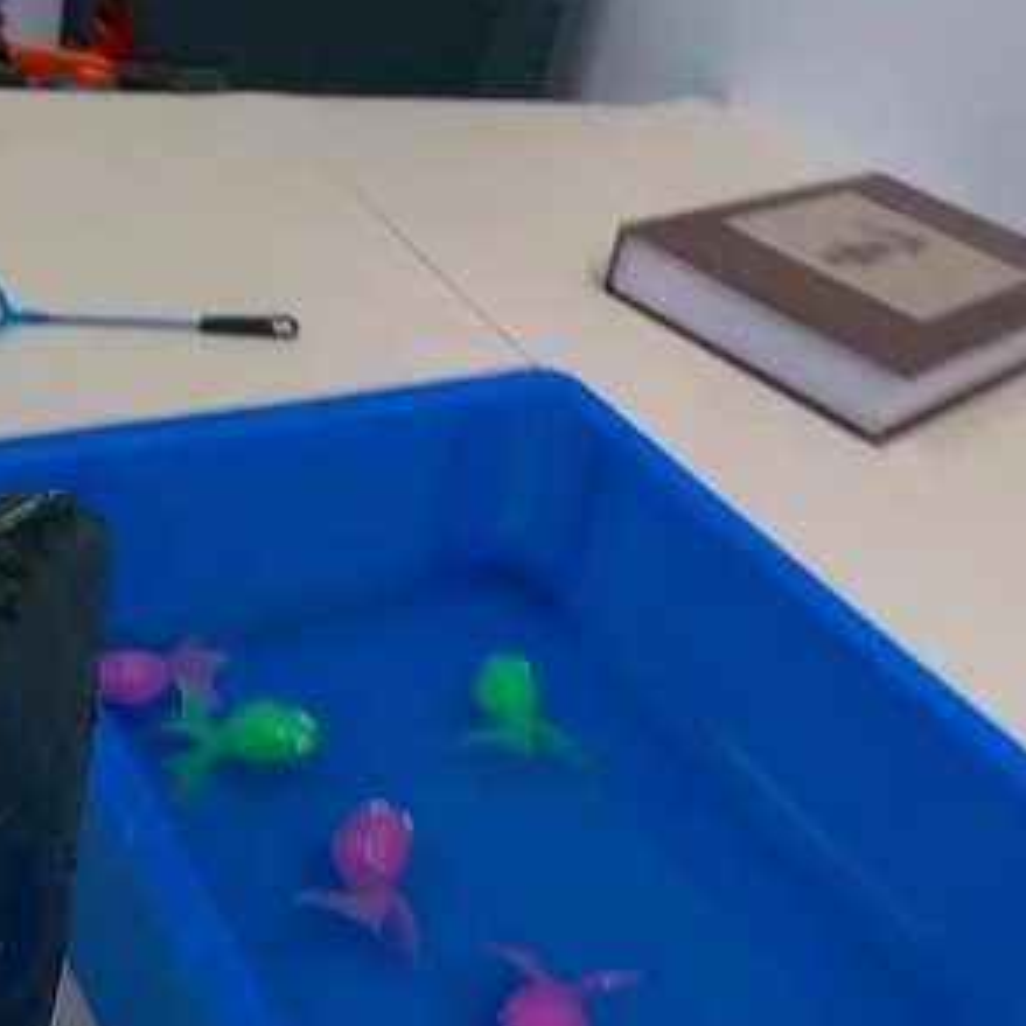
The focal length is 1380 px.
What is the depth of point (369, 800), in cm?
32.9
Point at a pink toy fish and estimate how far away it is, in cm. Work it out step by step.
Location: (372, 845)
Endpoints: (362, 921), (413, 821)
Size in the image = √((413 − 362)² + (921 − 821)²) = 112 px
Actual size ≈ 2.5 cm
Depth = focal length × actual size / size in the image = 1380 × 2.5 / 112 = 30.8 cm
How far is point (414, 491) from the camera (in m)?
0.395
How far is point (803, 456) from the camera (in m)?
0.561
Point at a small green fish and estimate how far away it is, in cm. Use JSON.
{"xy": [271, 733], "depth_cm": 32.6}
